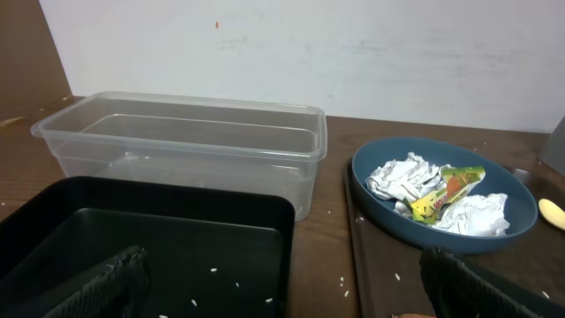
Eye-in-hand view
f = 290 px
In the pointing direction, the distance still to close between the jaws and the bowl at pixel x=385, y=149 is 308 mm.
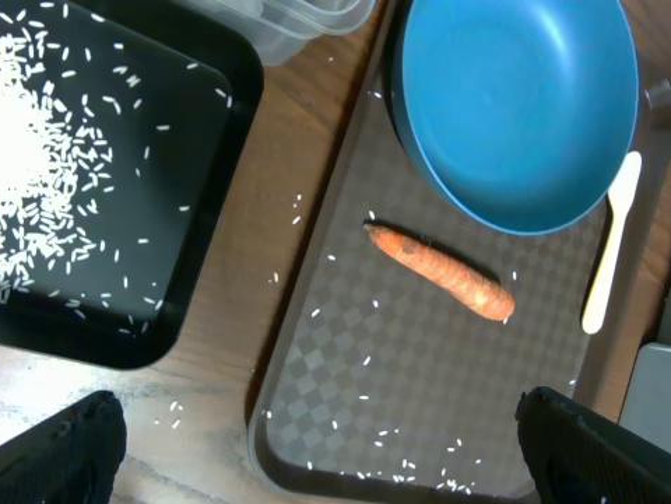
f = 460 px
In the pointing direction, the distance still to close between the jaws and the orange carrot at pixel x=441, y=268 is 218 mm.
